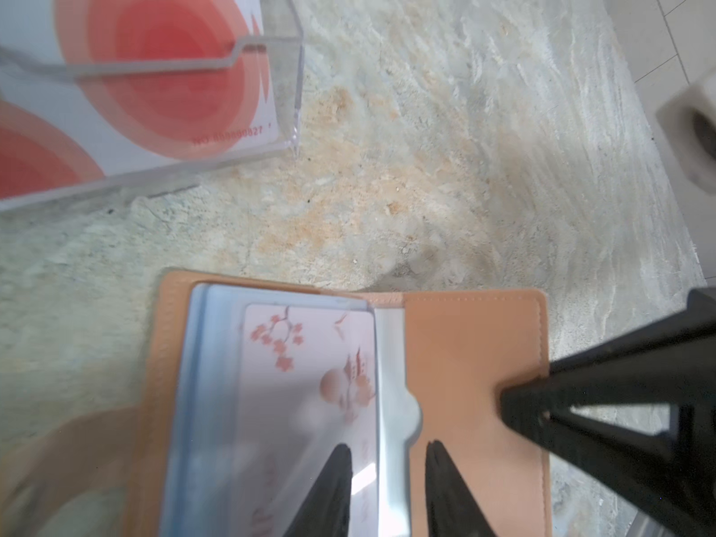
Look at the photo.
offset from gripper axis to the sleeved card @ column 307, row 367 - 32 millimetres left, then 8 millimetres up
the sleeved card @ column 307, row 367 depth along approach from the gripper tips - 28 millimetres
